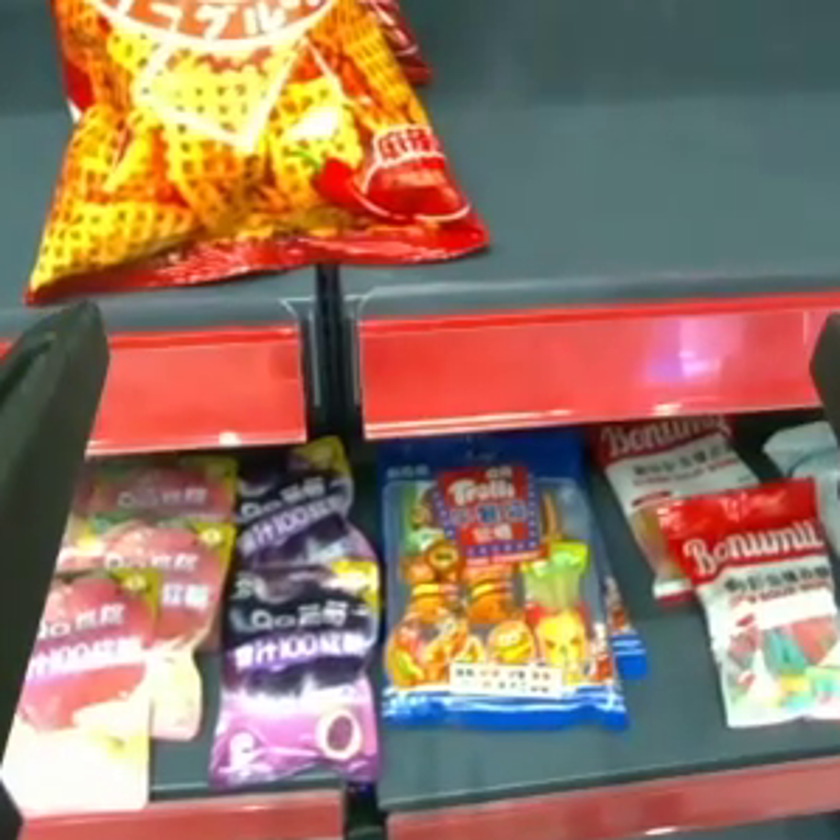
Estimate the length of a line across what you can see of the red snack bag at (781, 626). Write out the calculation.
True span ≈ 16.4 cm
Edges: (735, 492), (814, 718)
Span in the image = √((814 - 735)² + (718 - 492)²) = 239 px
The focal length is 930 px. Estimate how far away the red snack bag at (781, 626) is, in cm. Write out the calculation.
Depth = focal length × true span / span in the image = 930 × 16.4 / 239 = 63.8 cm
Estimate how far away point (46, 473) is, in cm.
10.7
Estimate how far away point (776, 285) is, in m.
0.306
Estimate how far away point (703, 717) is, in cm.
61.9
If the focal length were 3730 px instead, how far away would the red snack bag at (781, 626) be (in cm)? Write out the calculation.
Depth = focal length × true span / span in the image = 3730 × 16.4 / 239 = 255.9 cm
